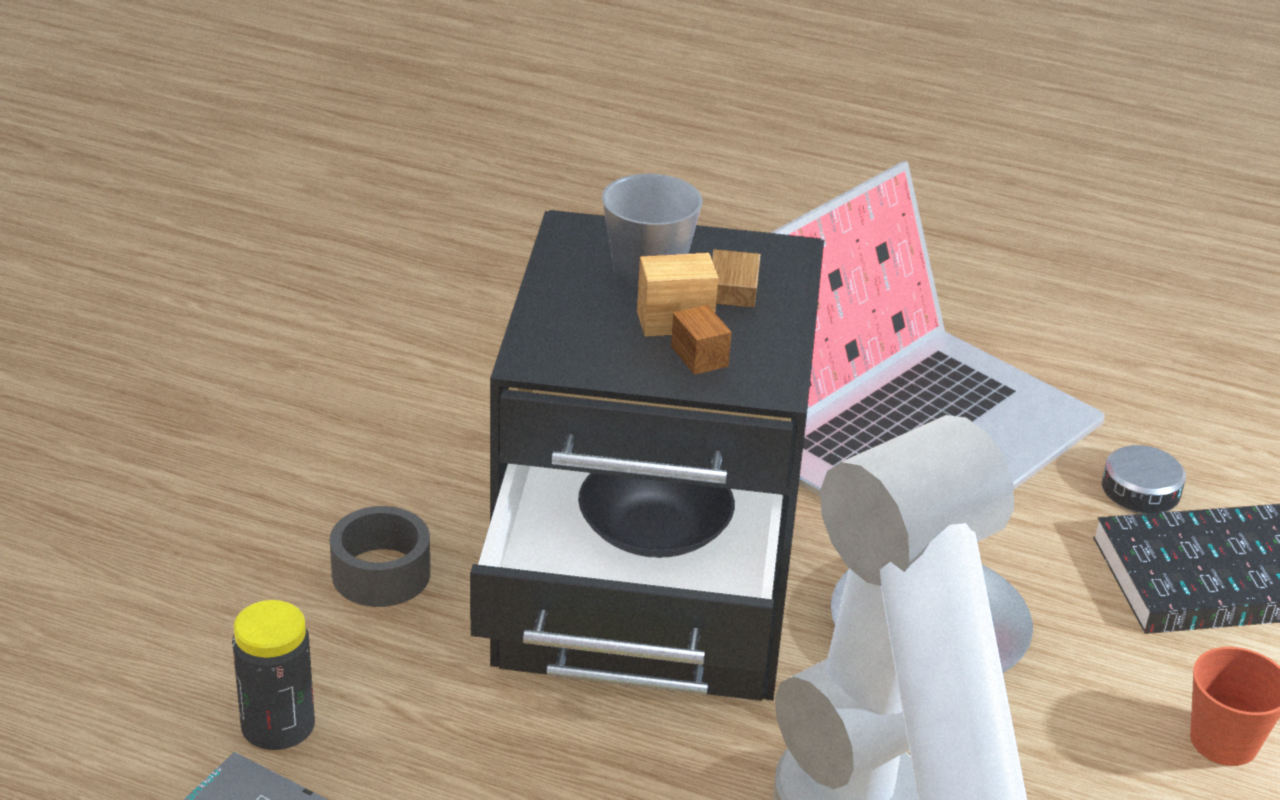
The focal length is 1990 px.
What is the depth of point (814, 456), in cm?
216.2
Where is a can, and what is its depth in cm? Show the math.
Position in the image: (1143, 479)
Endpoints: (1104, 469), (1182, 489)
Size in the image = √((1182 - 1104)² + (489 - 469)²) = 81 px
Physical size ≈ 8.4 cm
Distance = focal length · physical size / size in the image = 1990 · 8.4 / 81 = 206.4 cm
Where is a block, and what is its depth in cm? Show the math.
Position in the image: (673, 289)
Endpoints: (638, 296), (716, 292)
Size in the image = √((716 - 638)² + (296 - 292)²) = 78 px
Physical size ≈ 6.9 cm
Distance = focal length · physical size / size in the image = 1990 · 6.9 / 78 = 176.0 cm
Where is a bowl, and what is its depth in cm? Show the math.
Position in the image: (654, 514)
Endpoints: (580, 510), (725, 527)
Size in the image = √((725 - 580)² + (527 - 510)²) = 146 px
Physical size ≈ 13.0 cm
Distance = focal length · physical size / size in the image = 1990 · 13.0 / 146 = 177.2 cm
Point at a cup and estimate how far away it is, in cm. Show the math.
Position in the image: (648, 207)
Endpoints: (608, 235), (697, 220)
Size in the image = √((697 - 608)² + (235 - 220)²) = 90 px
Physical size ≈ 8.1 cm
Distance = focal length · physical size / size in the image = 1990 · 8.1 / 90 = 179.1 cm
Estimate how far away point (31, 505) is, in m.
2.054
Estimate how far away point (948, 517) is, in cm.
149.0
